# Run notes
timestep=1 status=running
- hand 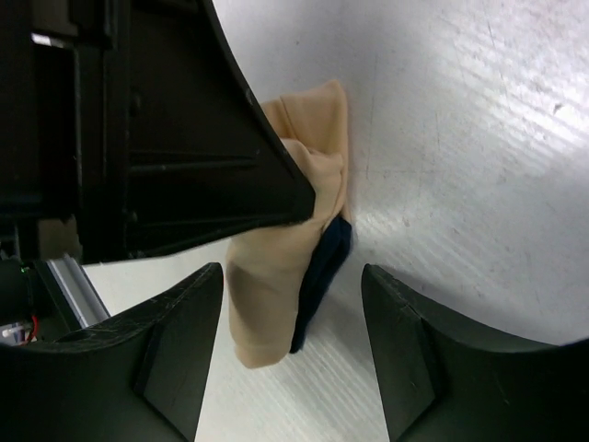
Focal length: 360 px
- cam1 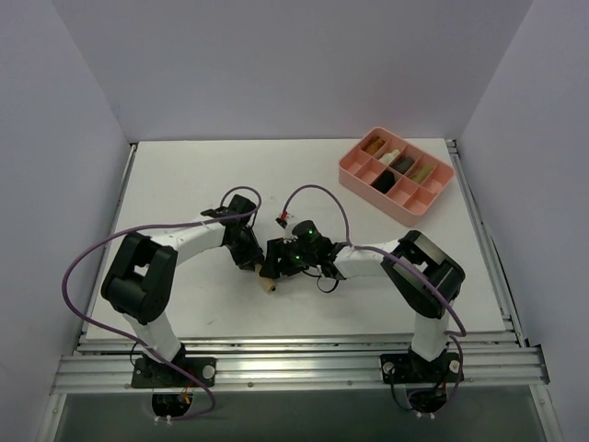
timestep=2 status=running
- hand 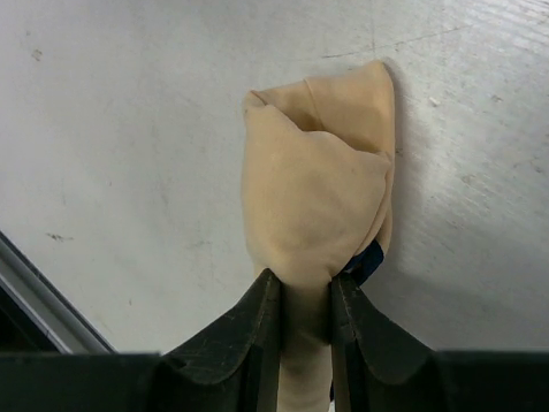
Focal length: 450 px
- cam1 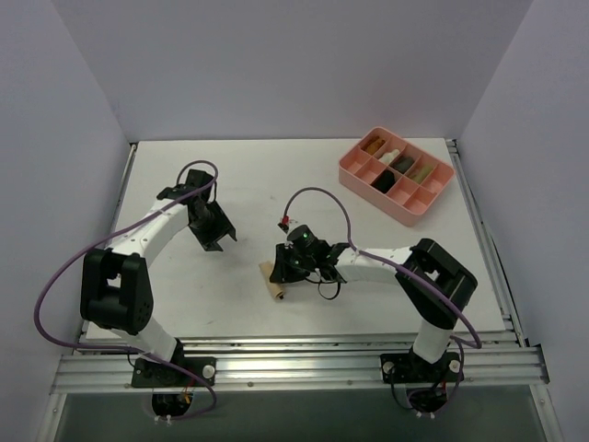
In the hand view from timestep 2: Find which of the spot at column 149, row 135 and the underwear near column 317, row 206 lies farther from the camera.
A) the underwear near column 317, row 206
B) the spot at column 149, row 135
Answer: B
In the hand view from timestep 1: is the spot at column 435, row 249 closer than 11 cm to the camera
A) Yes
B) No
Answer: B
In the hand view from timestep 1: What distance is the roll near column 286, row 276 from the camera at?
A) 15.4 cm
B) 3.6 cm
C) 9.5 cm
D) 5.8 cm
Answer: A
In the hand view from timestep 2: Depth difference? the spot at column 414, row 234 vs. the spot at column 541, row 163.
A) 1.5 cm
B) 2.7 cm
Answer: B
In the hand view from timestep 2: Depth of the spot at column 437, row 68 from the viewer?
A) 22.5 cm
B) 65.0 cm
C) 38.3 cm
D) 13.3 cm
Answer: D
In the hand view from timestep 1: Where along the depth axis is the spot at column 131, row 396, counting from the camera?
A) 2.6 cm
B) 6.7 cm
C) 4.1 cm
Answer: B
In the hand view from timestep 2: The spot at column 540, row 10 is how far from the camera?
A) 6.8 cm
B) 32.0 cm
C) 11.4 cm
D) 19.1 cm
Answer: C
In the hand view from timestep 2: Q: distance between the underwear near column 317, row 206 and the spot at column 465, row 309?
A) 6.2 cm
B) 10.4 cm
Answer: A
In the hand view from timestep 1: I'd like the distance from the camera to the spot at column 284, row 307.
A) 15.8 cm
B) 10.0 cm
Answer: A
